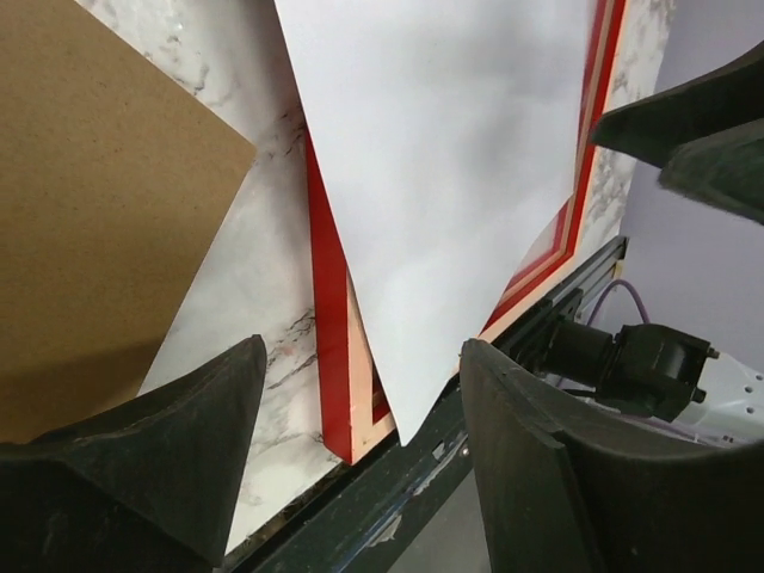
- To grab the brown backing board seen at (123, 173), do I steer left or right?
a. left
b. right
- a. left
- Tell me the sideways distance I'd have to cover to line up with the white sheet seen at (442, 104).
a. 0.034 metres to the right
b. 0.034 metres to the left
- a. 0.034 metres to the right
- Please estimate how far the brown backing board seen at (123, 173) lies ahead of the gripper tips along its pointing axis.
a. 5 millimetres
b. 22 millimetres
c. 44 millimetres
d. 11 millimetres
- b. 22 millimetres
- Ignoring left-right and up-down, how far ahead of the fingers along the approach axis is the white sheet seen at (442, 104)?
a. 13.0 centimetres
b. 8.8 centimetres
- a. 13.0 centimetres
